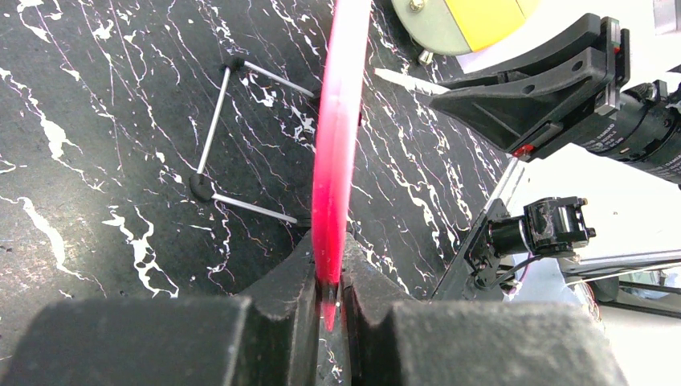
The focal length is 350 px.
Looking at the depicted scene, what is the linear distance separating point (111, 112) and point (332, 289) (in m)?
0.252

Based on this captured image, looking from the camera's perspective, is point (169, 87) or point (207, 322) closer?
point (207, 322)

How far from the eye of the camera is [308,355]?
0.080 meters

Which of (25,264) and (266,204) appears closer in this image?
(25,264)

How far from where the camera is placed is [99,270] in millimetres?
232

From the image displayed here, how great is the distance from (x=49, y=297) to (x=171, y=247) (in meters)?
0.078

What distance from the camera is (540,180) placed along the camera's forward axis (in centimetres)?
79.7

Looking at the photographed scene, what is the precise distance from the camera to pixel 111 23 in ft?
0.919

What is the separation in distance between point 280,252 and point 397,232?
17.9 centimetres

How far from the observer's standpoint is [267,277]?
9.4 centimetres

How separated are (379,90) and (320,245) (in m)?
0.460

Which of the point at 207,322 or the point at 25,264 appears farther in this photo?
the point at 25,264

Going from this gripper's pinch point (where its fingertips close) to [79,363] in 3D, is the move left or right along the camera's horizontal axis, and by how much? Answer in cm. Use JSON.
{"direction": "left", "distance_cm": 2.1}

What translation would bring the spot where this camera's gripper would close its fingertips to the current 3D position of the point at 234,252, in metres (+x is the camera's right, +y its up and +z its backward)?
(-0.083, -0.031, -0.149)

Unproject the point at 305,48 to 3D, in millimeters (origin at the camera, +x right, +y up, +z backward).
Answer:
(-35, 183, -429)

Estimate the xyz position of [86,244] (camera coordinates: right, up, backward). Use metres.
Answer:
(-0.167, -0.032, -0.231)

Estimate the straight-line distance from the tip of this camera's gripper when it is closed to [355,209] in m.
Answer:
0.261

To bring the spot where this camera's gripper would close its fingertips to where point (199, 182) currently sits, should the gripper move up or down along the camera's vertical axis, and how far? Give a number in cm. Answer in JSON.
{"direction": "up", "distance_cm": 3.0}

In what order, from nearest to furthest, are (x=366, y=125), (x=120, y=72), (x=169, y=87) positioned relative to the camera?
(x=120, y=72) < (x=169, y=87) < (x=366, y=125)

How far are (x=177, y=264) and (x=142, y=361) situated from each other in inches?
10.17

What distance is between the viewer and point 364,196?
427 millimetres

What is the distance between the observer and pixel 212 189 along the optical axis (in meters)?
0.300

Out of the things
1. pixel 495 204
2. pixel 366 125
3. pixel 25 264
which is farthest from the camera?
pixel 495 204

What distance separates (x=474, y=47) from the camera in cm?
53.2

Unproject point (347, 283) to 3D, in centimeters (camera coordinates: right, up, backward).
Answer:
(0.3, -2.2, -8.9)

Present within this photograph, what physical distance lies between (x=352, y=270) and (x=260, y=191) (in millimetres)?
247

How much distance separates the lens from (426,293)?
45.7 centimetres
